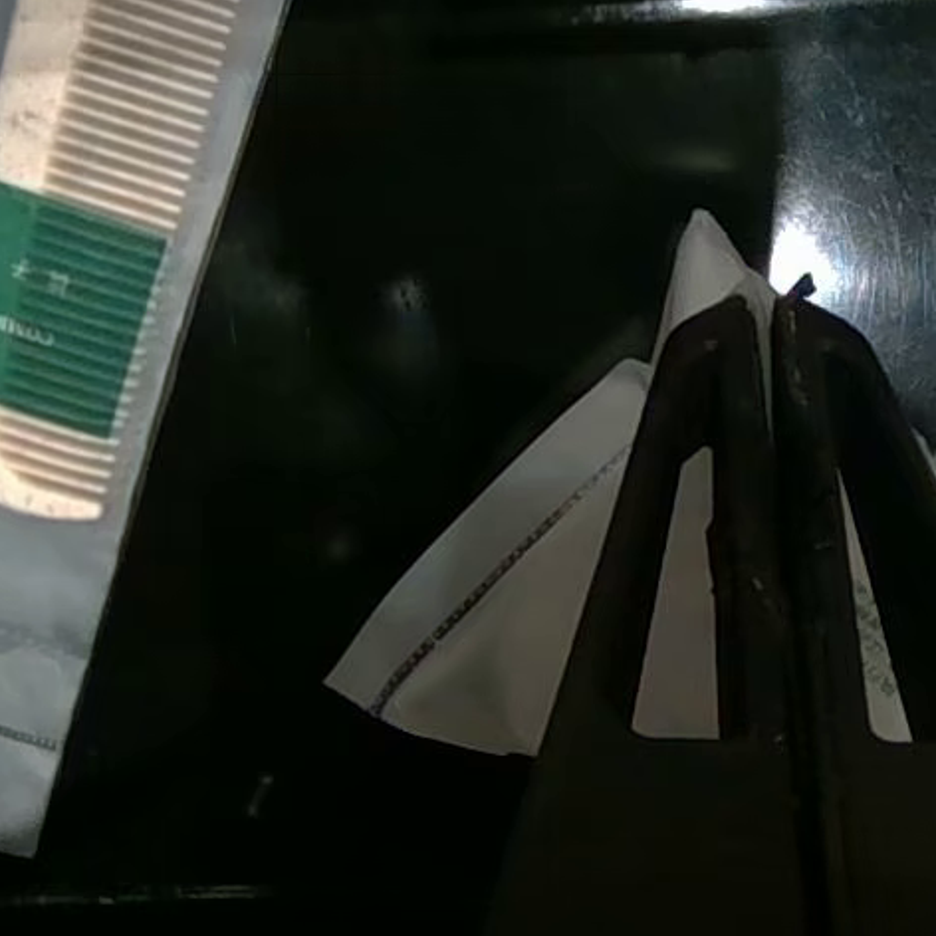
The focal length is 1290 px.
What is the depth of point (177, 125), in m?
0.17
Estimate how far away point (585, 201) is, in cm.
16.9
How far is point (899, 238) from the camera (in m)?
0.17
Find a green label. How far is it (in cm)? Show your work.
Location: (42, 278)
Edge pixels: (8, 406), (67, 204)
Size in pixels = sqrt((67 - 8)^2 + (406 - 204)^2) = 210 px
Real size ≈ 2.8 cm
Distance = focal length * real size / size in pixels = 1290 * 2.8 / 210 = 17.2 cm
